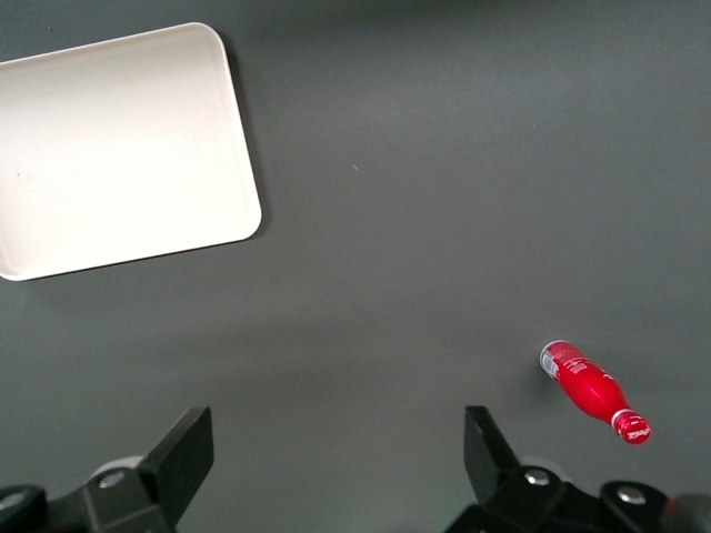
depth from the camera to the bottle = 47.0 cm
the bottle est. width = 5.1 cm
